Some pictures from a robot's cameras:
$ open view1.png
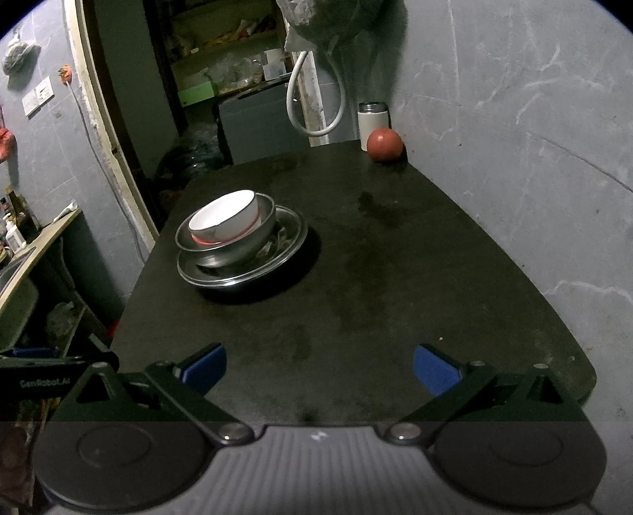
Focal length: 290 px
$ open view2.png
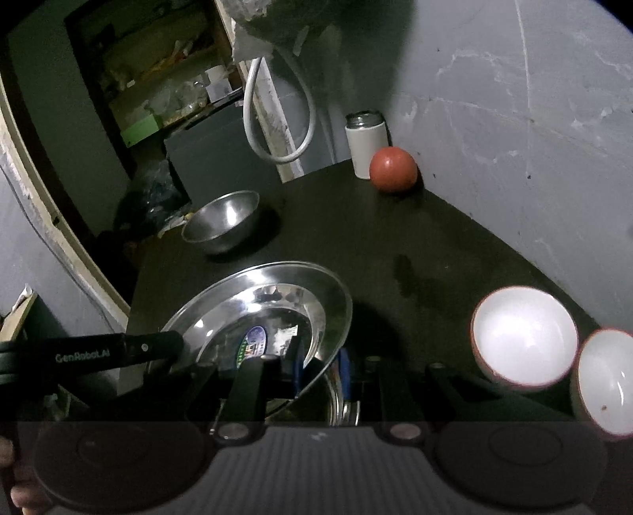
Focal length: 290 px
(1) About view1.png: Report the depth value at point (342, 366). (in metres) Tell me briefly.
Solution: 0.227 m, roughly.
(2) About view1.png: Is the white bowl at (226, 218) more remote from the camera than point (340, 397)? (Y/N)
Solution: Y
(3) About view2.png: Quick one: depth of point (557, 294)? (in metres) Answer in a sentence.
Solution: The depth is 0.212 m.
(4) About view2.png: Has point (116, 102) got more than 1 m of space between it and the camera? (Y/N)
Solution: Y
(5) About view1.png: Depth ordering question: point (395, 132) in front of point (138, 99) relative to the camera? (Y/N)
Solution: Y
